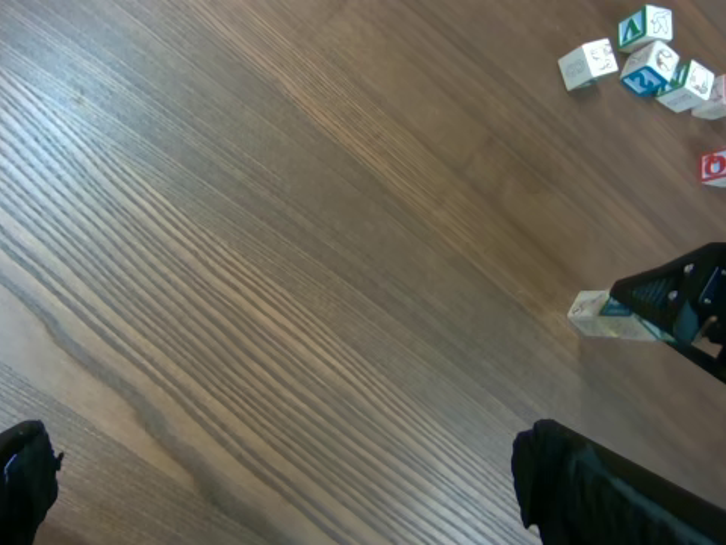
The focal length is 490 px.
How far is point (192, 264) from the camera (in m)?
0.35
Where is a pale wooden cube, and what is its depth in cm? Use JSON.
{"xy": [651, 62], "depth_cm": 44.2}
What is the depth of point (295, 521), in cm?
35.0
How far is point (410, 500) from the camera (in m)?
0.38
